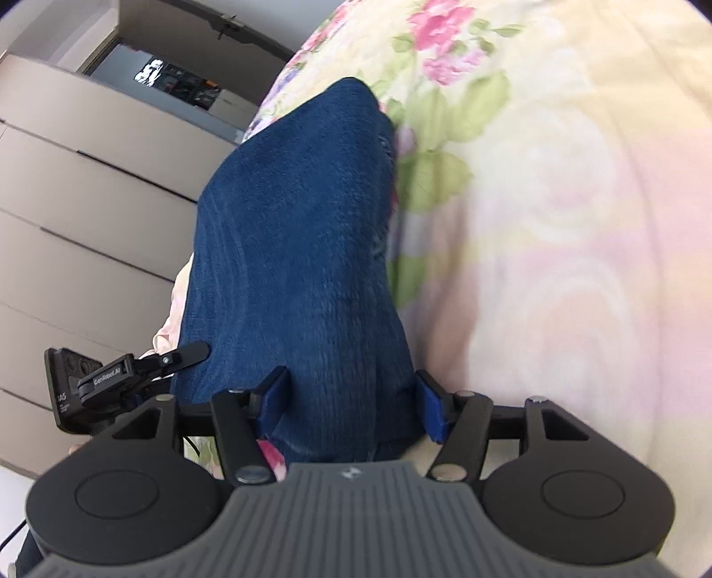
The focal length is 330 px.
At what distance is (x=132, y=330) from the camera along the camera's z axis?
5.051 feet

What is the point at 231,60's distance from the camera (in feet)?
6.502

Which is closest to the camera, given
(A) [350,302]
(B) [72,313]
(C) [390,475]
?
(C) [390,475]

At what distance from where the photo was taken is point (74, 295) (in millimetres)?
1323

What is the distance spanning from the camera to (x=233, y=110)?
349.5cm

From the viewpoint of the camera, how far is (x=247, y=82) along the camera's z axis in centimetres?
225.2

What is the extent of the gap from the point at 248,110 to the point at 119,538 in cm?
423.5

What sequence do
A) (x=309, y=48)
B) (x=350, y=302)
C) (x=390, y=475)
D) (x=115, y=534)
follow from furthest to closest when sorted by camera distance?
(x=309, y=48) → (x=350, y=302) → (x=390, y=475) → (x=115, y=534)

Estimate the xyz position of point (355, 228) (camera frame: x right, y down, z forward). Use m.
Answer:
(0.001, -0.028, 0.132)

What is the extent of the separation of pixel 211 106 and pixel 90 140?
9.529 ft

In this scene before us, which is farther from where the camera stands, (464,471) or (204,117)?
(204,117)

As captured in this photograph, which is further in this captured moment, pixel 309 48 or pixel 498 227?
pixel 309 48

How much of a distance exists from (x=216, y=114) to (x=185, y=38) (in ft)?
6.535

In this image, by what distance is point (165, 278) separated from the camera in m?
1.640

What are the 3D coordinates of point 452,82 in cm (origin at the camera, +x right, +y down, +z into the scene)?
(6.3, -13.7, 17.2)

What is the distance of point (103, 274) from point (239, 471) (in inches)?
74.96

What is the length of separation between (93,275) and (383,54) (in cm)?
182.7

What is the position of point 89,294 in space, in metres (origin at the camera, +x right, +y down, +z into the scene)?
(-1.410, -0.020, 1.380)

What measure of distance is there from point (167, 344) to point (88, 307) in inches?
56.26

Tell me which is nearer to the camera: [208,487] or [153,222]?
[208,487]

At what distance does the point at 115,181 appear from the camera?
4.569 ft

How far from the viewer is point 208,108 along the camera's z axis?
12.019 ft

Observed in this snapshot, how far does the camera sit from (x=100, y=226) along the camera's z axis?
137.7 cm
